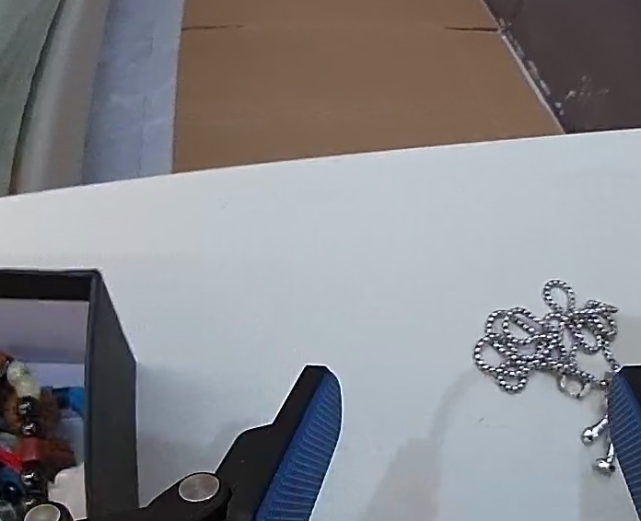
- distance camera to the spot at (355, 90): 0.949 m.
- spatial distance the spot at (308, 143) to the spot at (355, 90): 0.156 m.
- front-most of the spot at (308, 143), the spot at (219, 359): The spot at (219, 359).
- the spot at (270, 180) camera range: 0.245 m.
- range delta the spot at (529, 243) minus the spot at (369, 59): -0.765 m.
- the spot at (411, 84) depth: 0.974 m.
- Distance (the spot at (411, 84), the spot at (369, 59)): 0.097 m.
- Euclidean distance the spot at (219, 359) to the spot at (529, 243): 0.141 m.
